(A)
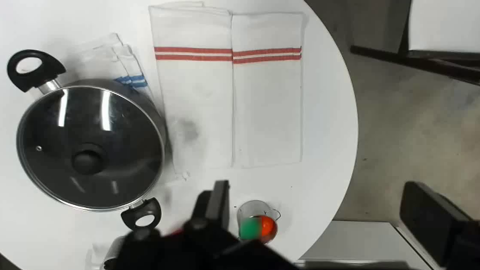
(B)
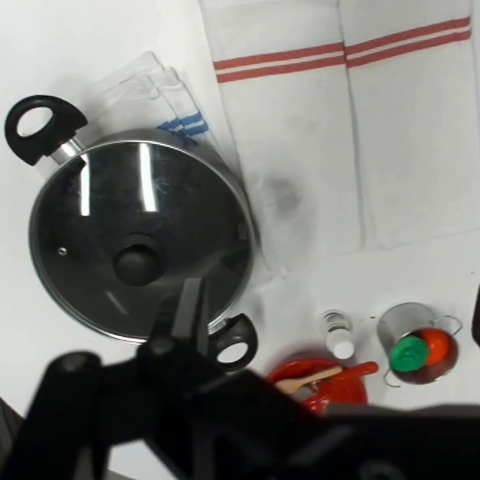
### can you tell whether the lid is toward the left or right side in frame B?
left

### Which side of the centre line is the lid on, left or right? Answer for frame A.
left

